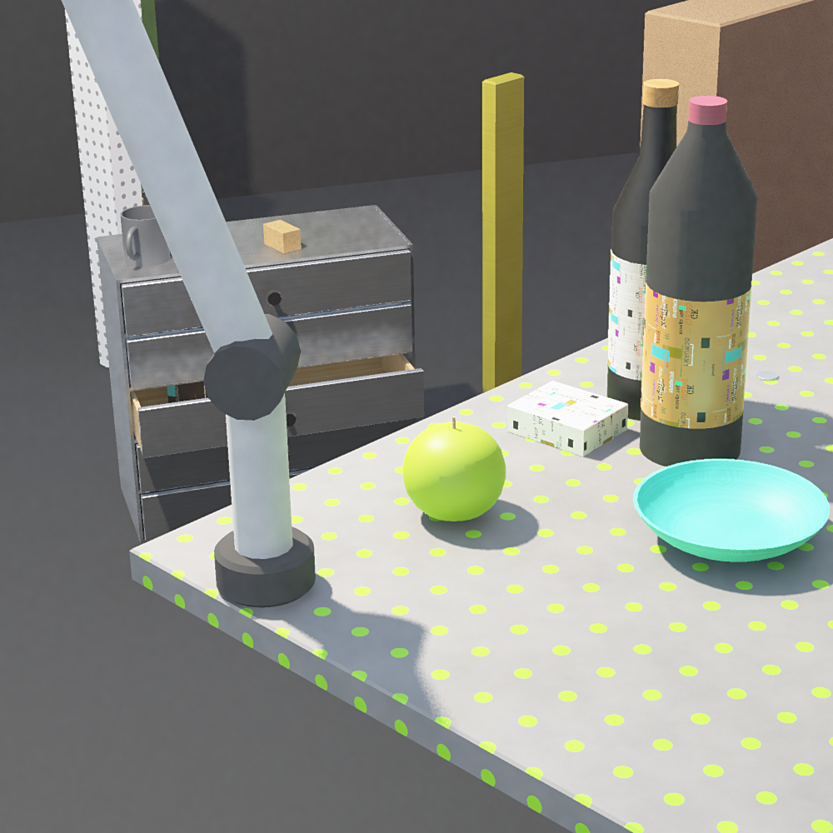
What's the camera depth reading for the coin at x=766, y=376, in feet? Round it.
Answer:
6 ft
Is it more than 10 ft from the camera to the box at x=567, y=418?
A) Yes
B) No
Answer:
B
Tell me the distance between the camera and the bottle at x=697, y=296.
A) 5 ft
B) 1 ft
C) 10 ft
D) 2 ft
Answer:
A
